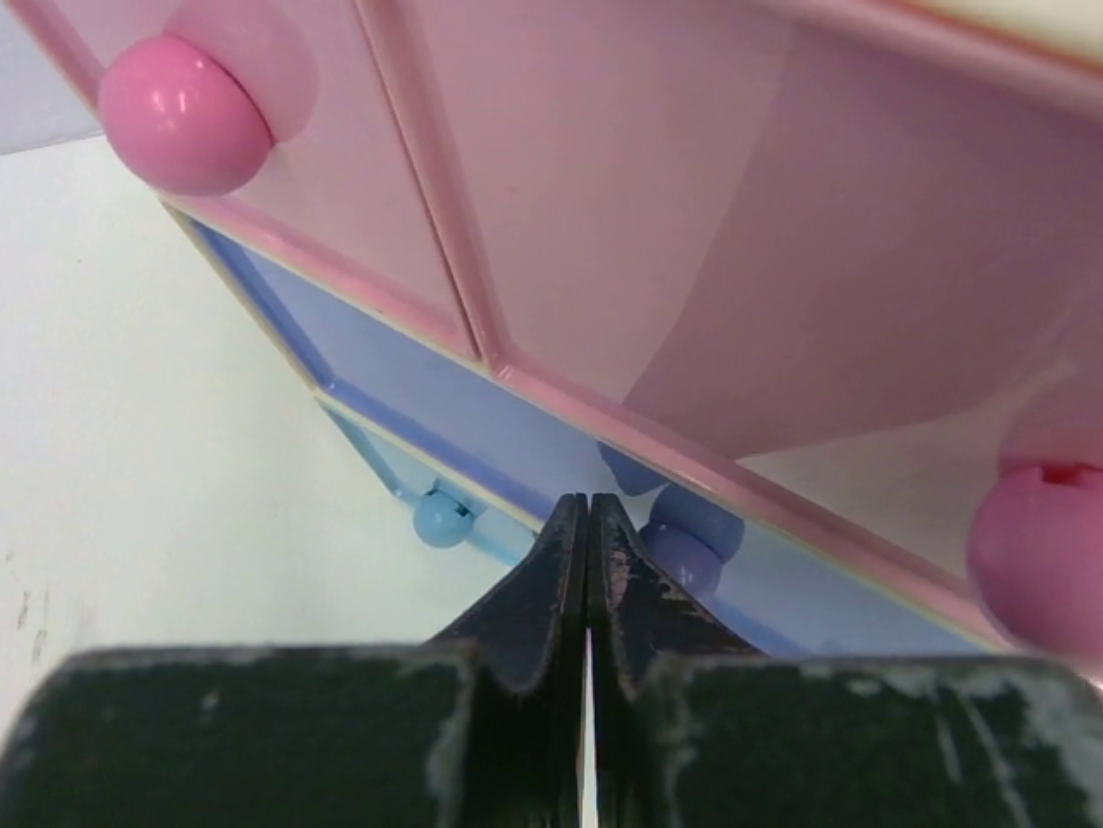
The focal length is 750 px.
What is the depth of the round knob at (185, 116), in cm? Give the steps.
Actual size ≈ 1.9 cm
Edges: (132, 170), (228, 73)
Apparent size = √((228 - 132)² + (170 - 73)²) = 136 px
Distance = focal length × actual size / apparent size = 750 × 1.9 / 136 = 10.5 cm
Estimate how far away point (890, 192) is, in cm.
6.4
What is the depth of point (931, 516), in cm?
9.8
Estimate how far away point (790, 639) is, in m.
0.16
